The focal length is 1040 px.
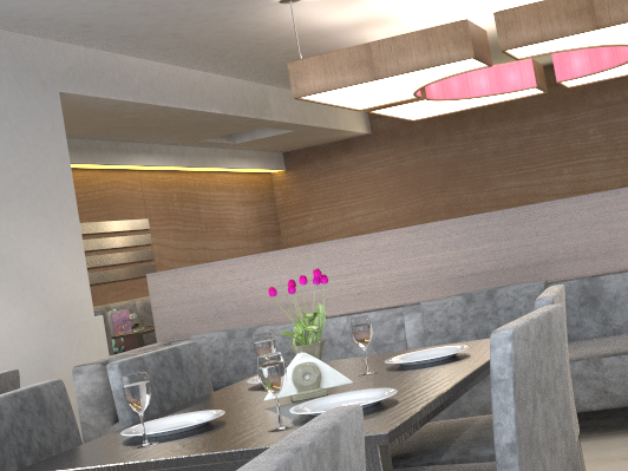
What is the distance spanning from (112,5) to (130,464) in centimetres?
432

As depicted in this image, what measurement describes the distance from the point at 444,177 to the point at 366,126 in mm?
1029

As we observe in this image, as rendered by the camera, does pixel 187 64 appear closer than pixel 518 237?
No

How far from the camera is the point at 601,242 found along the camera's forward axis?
495 cm

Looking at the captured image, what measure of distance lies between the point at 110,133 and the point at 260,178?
354 centimetres

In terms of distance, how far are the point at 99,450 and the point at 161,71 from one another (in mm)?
5656

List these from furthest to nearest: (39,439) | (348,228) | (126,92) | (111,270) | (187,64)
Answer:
(348,228), (111,270), (187,64), (126,92), (39,439)

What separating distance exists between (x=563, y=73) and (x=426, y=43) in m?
2.02

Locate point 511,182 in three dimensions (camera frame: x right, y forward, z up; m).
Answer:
(2.11, 10.98, 0.57)

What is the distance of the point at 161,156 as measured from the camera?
9.50 m

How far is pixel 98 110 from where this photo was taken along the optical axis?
722 cm

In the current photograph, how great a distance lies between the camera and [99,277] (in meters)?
8.65

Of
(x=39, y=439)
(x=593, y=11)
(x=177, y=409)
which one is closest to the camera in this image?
(x=39, y=439)

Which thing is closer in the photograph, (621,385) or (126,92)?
(621,385)

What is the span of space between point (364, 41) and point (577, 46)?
2230 mm

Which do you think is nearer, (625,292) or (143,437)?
(143,437)

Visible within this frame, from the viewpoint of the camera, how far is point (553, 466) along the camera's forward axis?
193 centimetres

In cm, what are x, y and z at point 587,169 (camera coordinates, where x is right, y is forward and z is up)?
(284, 1067, 69)

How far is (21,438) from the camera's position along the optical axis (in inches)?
91.1

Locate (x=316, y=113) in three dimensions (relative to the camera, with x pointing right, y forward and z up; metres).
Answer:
(0.03, 10.15, 1.19)

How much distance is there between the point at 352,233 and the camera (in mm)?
11703

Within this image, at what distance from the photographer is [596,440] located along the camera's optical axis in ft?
13.9

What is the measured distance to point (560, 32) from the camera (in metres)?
5.64
